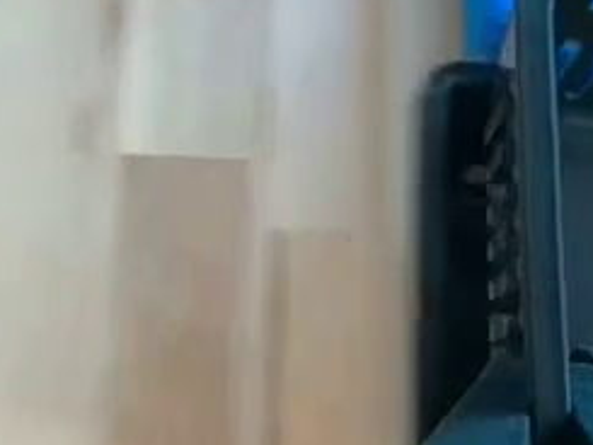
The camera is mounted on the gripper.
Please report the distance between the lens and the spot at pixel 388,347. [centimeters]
24.9 centimeters
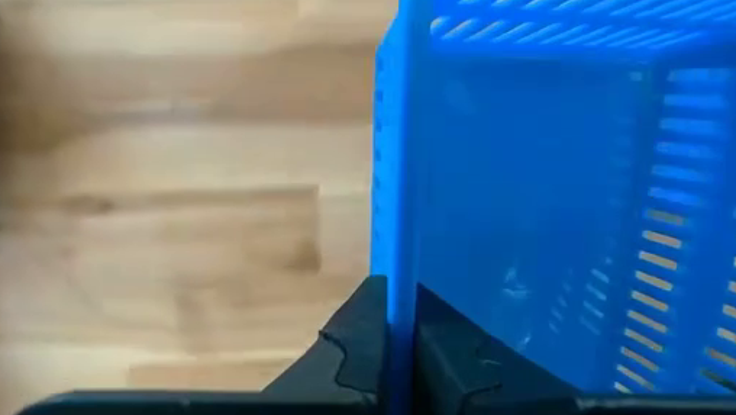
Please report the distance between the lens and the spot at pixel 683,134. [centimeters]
20.3 centimeters
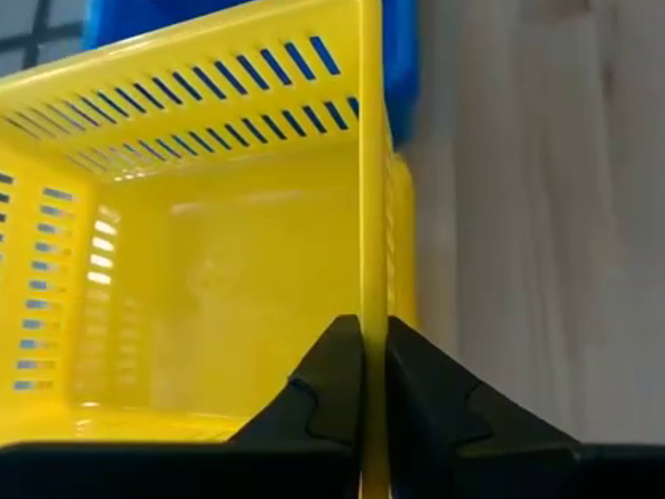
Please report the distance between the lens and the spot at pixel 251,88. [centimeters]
16.4 centimeters
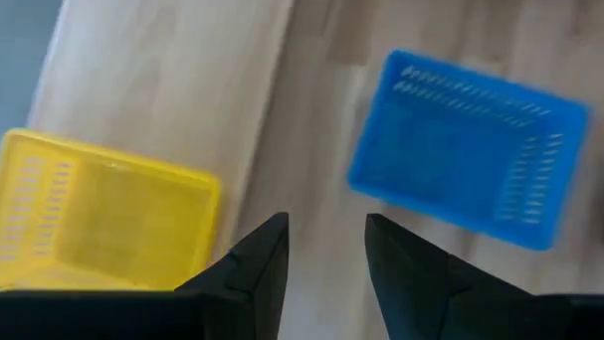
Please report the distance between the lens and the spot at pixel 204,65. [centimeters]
27.9 centimeters
